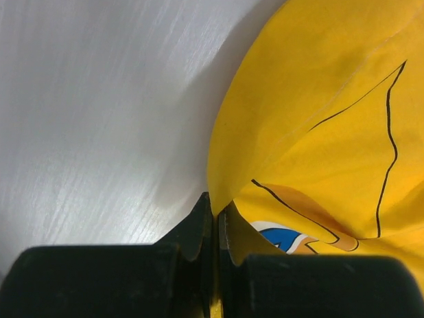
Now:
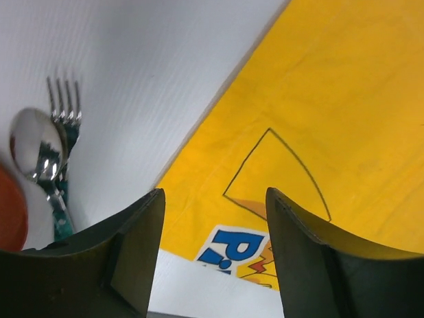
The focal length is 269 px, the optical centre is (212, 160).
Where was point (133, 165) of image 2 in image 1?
[90, 169]
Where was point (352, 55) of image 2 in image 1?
out of view
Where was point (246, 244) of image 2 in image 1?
hidden
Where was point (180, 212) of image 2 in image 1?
hidden
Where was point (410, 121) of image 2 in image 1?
out of view
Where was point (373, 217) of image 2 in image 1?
out of view
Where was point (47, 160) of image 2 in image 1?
out of view
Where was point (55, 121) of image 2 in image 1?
out of view
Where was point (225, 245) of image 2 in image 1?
hidden
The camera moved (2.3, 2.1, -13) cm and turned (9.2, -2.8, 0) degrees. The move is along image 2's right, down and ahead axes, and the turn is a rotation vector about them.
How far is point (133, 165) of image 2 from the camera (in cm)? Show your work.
Same point in image 1: (90, 169)
Lens distortion: small
Corrected for the turn = (90, 169) rotated by (-9.2, 2.8, 0) degrees = (103, 212)
Parallax in y = 212 − 165 = 47 px
Pixels from centre = 212 − 160 = 52 px
Depth = (focal length × move down − pixels from centre × move ahead) ÷ parallax = (269 × 2.1 − 52 × (-13)) ÷ 47 = (564.9 − (-676)) ÷ 47 = 1240.9 ÷ 47 = 26.4 cm
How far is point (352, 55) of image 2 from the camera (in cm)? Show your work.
Same point in image 1: out of view, so can't triangulate
Depth by eye ≈ 25.5 cm
